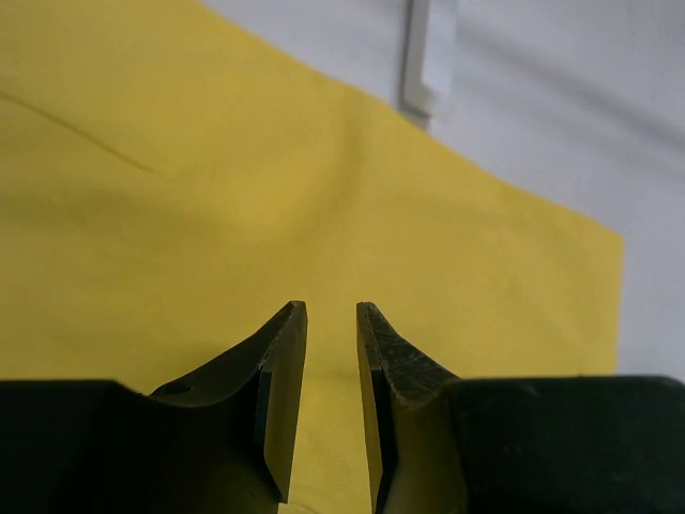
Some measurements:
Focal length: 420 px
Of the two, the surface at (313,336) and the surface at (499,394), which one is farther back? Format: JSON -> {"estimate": "surface at (313,336)"}
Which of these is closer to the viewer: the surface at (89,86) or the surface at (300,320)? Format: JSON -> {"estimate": "surface at (300,320)"}
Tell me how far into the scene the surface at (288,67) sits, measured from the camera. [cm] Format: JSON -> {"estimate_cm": 26.0}
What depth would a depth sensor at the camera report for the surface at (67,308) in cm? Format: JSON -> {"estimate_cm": 17.7}
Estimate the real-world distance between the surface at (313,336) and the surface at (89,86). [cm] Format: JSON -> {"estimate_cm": 17.0}
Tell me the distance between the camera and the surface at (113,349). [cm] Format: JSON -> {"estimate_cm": 18.2}
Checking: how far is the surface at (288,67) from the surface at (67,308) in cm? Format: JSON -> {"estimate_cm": 18.4}
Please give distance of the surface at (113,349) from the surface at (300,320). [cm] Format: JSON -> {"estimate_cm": 10.0}
